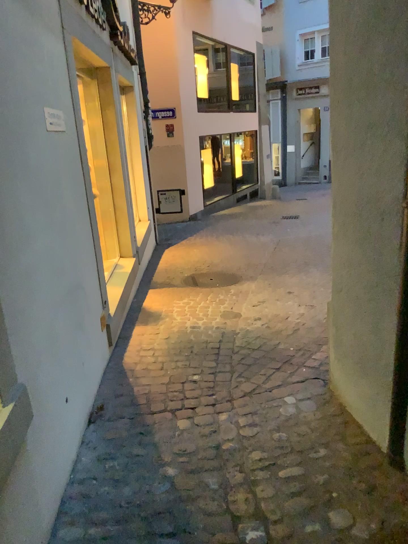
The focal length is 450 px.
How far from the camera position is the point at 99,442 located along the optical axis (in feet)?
7.36

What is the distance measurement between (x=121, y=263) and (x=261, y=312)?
5.36 ft

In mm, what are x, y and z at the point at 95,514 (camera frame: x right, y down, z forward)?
(-423, 978, 1775)

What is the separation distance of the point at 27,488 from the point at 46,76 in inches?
71.3

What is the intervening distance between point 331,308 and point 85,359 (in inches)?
55.1

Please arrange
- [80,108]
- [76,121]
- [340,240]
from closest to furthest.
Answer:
[340,240]
[76,121]
[80,108]

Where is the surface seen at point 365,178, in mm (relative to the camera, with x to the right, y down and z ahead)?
(679, -366, 1884)

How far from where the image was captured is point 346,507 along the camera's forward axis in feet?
5.68

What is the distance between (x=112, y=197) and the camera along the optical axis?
4.59 meters

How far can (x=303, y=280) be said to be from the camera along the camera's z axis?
4.75 meters

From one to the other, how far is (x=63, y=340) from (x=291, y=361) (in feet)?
5.03

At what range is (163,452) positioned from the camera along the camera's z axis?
2154 millimetres

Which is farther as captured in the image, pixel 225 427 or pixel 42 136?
pixel 225 427

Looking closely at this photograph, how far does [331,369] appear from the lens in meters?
2.53

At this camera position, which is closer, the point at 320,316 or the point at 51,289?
the point at 51,289

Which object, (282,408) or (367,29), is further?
(282,408)

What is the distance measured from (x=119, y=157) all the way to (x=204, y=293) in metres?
1.68

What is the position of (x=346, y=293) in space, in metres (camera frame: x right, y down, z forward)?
(0.71, 0.14, 2.24)

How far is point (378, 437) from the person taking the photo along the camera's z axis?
6.64 ft

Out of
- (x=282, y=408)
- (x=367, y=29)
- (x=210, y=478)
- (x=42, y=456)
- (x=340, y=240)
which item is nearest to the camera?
(x=42, y=456)

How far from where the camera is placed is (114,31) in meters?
4.68

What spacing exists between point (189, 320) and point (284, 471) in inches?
81.5

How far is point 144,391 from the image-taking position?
9.08 ft
